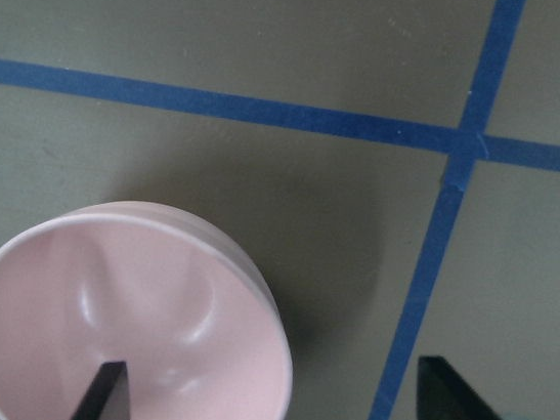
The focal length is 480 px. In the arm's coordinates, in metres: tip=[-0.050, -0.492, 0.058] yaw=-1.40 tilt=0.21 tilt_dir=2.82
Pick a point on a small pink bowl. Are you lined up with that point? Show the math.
Small pink bowl: pixel (140, 284)
Going straight down, the gripper lands at: (274, 298)
Gap right in the picture ≈ -0.060 m
Gap up in the picture ≈ 0.004 m
Picture right, in the arm's axes = (cos(yaw), sin(yaw)) = (cos(-1.40), sin(-1.40)) = (0.170, -0.985)
Picture up, in the arm's axes = (-sin(yaw), cos(yaw)) = (0.985, 0.170)
Move = gap right * picture right + gap up * picture up = -0.060 * (0.170, -0.985) + 0.004 * (0.985, 0.170) = (-0.006, 0.060) m
New position = tip + move = (-0.050, -0.492) + (-0.006, 0.060) = (-0.056, -0.432) m
Distance to move = sqrt((-0.006)^2 + 0.060^2) = 0.060 m
Lined up (within 0.02 m)? 0.060 >= 0.02, so no
